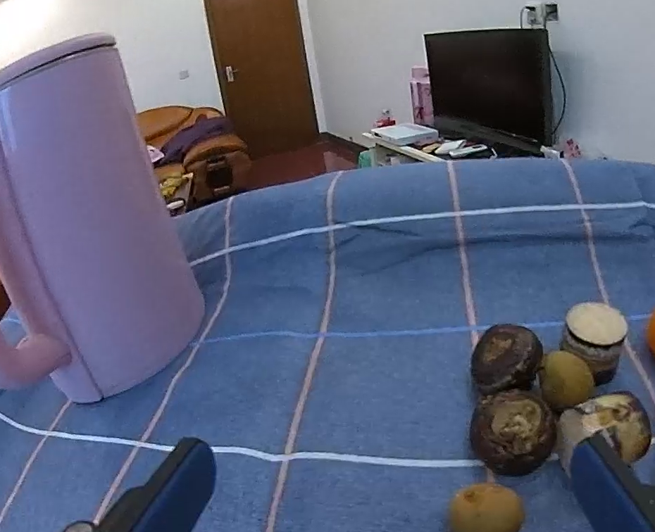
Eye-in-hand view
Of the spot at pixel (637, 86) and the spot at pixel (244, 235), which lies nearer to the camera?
The spot at pixel (244, 235).
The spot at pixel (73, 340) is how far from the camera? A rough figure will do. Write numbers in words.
Twenty-three centimetres.
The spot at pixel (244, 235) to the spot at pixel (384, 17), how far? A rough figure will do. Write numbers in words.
Two hundred seventy-one centimetres.
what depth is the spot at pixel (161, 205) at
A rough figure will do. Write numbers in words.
Twenty-nine centimetres.
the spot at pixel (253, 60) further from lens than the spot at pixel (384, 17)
Yes.
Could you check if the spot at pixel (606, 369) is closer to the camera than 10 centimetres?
No.
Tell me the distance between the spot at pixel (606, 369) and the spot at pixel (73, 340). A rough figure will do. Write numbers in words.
Thirty centimetres.
